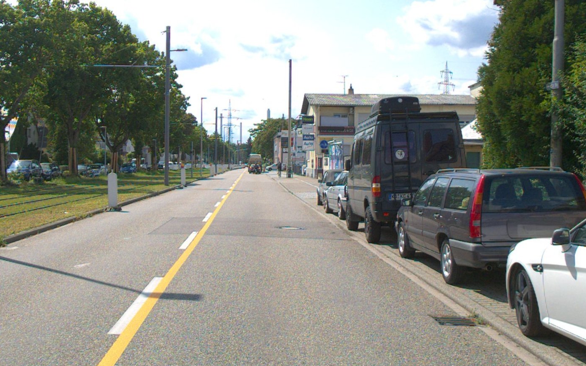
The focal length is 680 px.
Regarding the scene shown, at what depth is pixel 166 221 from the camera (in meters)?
17.1

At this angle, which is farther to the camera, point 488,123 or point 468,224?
point 488,123

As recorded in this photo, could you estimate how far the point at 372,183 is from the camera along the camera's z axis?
527 inches

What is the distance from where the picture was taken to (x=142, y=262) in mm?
9966

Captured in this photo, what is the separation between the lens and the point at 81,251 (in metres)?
11.3

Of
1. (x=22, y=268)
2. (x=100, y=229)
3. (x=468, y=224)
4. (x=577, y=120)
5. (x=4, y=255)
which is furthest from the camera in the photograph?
(x=577, y=120)

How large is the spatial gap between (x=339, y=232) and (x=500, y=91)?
9.09 metres

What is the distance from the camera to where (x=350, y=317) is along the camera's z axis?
6.74 metres

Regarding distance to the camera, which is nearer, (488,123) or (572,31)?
(572,31)

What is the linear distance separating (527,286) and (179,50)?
40.0m

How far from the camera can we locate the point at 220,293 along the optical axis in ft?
25.4

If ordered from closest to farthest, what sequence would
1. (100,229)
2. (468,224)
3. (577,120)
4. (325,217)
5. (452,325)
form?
(452,325) < (468,224) < (100,229) < (577,120) < (325,217)

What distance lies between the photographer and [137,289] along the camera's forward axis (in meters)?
7.76

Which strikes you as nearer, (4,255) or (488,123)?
(4,255)

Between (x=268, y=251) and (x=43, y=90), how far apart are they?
36.9m

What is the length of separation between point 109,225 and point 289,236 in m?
4.50

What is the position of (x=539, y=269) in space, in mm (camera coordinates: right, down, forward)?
(2164, 723, 6112)

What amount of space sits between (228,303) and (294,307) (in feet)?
2.40

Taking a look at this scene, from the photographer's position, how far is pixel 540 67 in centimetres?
2132

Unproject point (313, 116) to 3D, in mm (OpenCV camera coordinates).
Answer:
(2041, -6449, 69180)

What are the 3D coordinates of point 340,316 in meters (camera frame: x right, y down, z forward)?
(0.46, 1.26, 6.78)

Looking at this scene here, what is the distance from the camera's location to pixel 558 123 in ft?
65.8

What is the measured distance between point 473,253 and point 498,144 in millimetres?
16663
